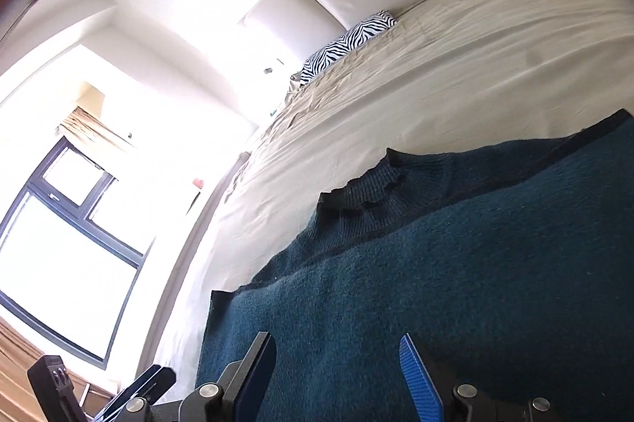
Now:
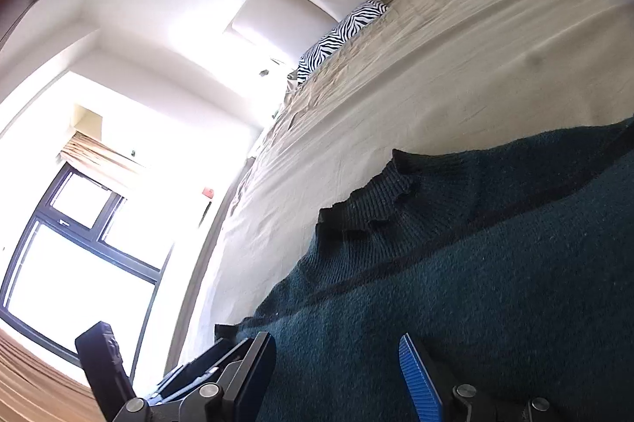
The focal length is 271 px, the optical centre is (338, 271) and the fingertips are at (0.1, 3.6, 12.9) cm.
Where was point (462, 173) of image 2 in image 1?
[439, 169]
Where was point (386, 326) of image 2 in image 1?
[370, 272]
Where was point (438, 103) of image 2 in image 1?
[428, 116]
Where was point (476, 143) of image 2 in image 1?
[453, 148]
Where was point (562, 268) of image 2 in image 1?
[504, 227]
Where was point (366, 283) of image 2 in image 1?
[358, 245]
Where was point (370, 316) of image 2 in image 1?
[358, 266]
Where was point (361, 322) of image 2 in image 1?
[352, 271]
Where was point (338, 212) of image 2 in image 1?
[336, 196]
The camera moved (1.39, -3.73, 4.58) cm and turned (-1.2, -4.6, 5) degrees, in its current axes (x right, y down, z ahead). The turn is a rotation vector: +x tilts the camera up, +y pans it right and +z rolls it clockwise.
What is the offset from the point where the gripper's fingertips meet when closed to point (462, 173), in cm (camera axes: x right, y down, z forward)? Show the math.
Match in image 1: (439, 169)
Lens distortion: too large to triangulate
Depth ≈ 15.8 cm
Right of the camera ≈ 8.2 cm
Down from the camera ≈ -6.5 cm
Offset = (right, down, depth) - fingertips = (8.2, -6.5, 15.8) - (0.1, 3.6, 12.9) = (8.1, -10.1, 2.9) cm
If I closed now, would that point be between the fingertips? no
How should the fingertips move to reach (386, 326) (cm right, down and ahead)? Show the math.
Match in image 1: (370, 272)
Lens distortion: small
Without the rotation = (370, 272) rotated by (1.2, 4.6, -5) degrees = (392, 263)
Shift in y = 263 - 326 = -63 px
Pixels from centre = 263 - 271 = -8 px
Depth = (focal length × move down - pixels from centre × move ahead) / shift = (271 × (-3.73) - (-8) × 4.58) / (-63) = (-1010.83 - (-36.64)) / (-63) = -974.19 / (-63) = 15.5 cm
Right of the camera = (x - centre x) × depth / focal length = (386 - 338) × 15.5 / 271 = 2.7 cm
Down from the camera = (y - centre y) × depth / focal length = (326 - 271) × 15.5 / 271 = 3.1 cm
Offset = (right, down, depth) - fingertips = (2.7, 3.1, 15.5) - (0.1, 3.6, 12.9) = (2.6, -0.5, 2.6) cm
If I closed now, would that point be between the fingertips? no
